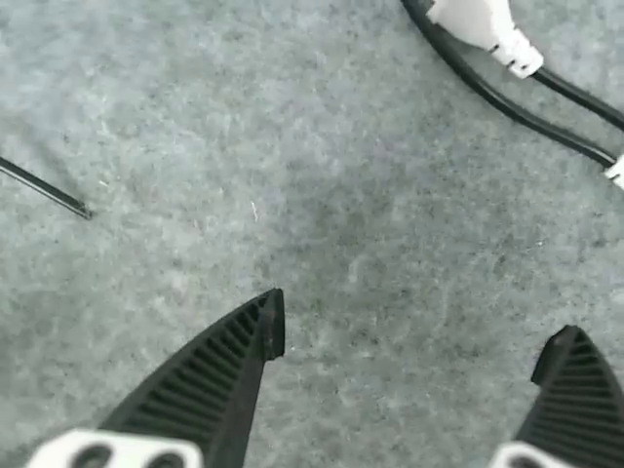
Under 30 centimetres from the camera, point column 304, row 407?
Answer:
yes
How far would I have to move to get from point column 304, row 407 to point column 595, row 203 in a straight line in centimetres? Number only.
Answer:
11.7
From the viewpoint of this shot, is point column 397, row 194 under 6 centimetres away?
Answer:
no
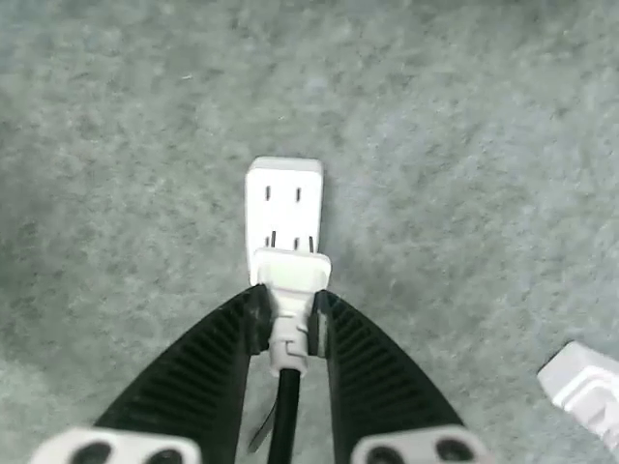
Under 5.5 centimetres from the camera, point column 334, row 341?
Answer:
no
How far would I have to move to get from point column 334, row 341 to point column 163, row 266 in a straight line in centimetres? Number only.
Answer:
12.3
From the viewpoint of this shot, is point column 215, row 277 under 49 centimetres away?
Answer:
yes
